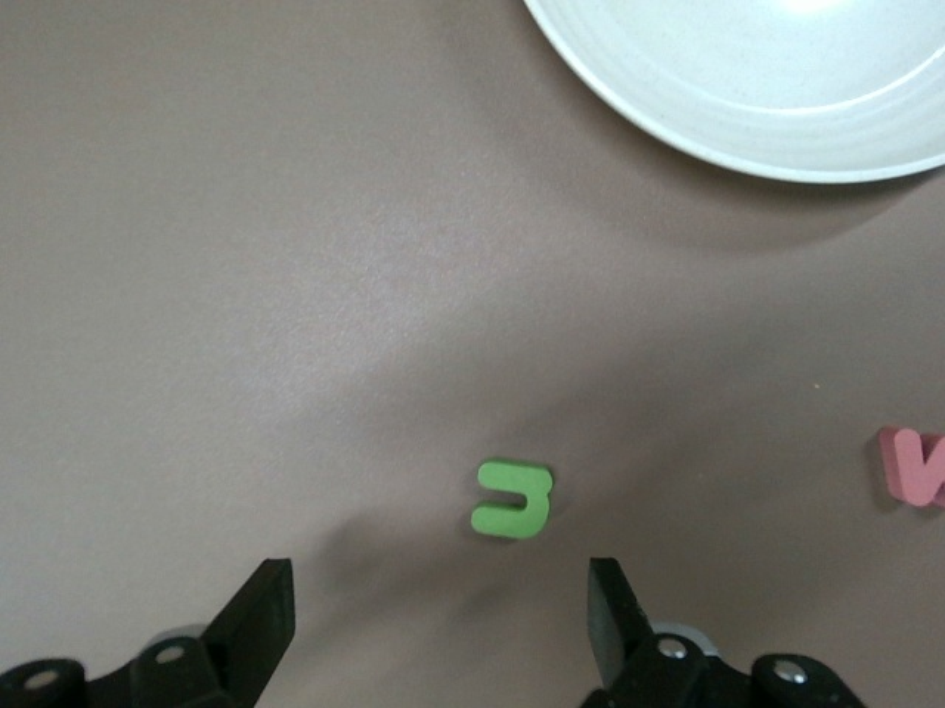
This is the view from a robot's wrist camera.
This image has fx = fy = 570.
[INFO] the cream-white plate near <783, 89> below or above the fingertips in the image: above
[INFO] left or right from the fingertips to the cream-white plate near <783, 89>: right
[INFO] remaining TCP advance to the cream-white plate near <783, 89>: 2.7 cm
